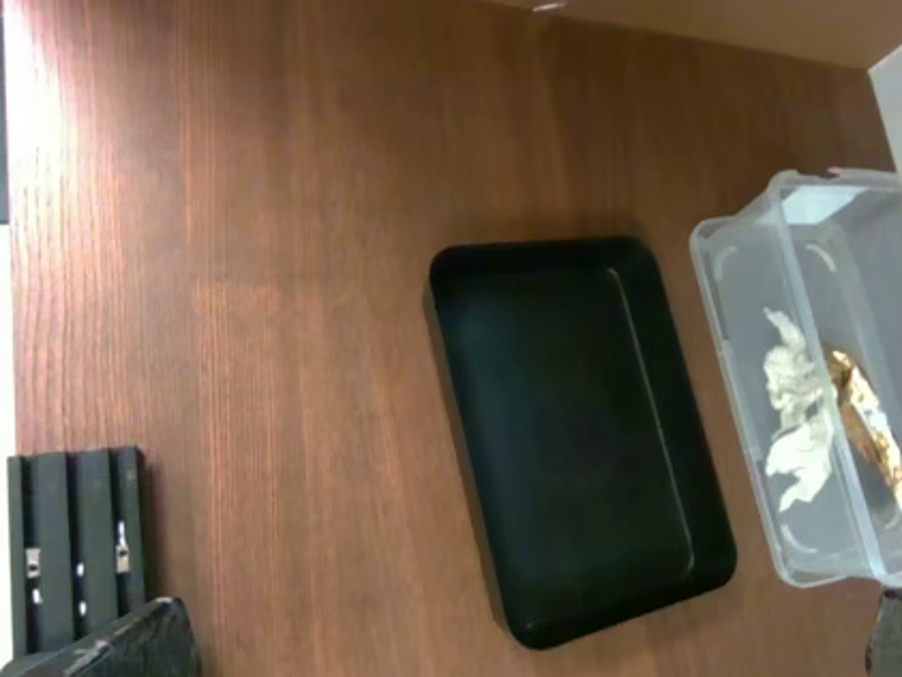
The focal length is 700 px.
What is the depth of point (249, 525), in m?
0.412
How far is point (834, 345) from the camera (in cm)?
64.8
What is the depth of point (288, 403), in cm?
43.8
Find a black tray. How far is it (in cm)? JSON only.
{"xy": [603, 523], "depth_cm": 50.7}
